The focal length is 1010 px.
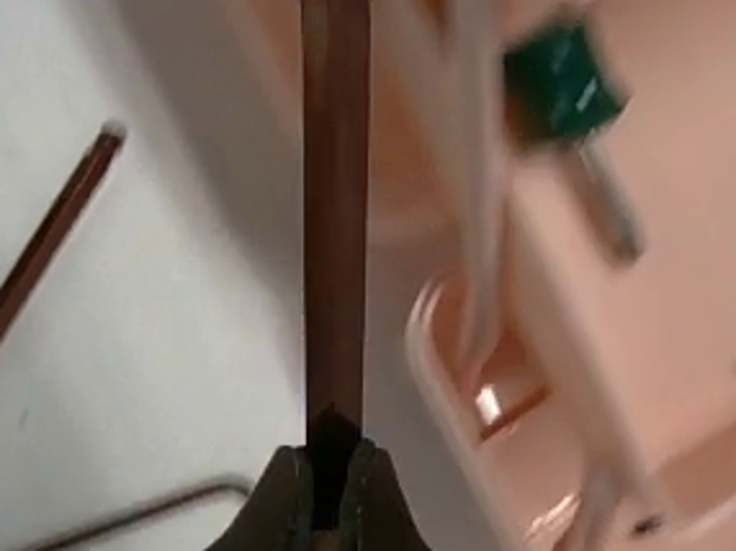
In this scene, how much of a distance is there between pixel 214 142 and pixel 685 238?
189mm

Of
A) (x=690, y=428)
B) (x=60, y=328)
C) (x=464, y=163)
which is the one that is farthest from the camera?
(x=60, y=328)

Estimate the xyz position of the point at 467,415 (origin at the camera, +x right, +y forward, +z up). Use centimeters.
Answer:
(3.0, 30.0, -4.2)

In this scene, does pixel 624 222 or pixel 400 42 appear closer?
pixel 400 42

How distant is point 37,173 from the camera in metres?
0.379

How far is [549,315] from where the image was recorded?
0.243 metres

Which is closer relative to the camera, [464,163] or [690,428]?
[464,163]

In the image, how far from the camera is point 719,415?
27.3cm

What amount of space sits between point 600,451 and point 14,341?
228mm

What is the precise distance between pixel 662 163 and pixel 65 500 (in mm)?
244

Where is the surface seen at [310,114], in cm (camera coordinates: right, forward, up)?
(-0.7, 12.9, 2.0)

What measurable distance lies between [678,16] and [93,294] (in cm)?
22.6

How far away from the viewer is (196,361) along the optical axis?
384 mm

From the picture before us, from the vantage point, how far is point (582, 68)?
10.32 inches

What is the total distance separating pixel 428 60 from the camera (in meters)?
0.239

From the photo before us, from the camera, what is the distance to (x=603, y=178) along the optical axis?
10.74 inches

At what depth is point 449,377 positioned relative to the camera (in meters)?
0.294

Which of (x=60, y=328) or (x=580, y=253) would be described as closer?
(x=580, y=253)

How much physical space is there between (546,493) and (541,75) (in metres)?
0.188

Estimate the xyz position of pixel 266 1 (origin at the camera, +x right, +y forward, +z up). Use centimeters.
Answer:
(-2.9, 30.0, 7.9)

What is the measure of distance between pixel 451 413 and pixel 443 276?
0.131 feet

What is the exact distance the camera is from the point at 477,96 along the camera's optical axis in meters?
0.214

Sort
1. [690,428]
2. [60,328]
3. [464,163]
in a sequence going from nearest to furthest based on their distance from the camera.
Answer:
[464,163], [690,428], [60,328]
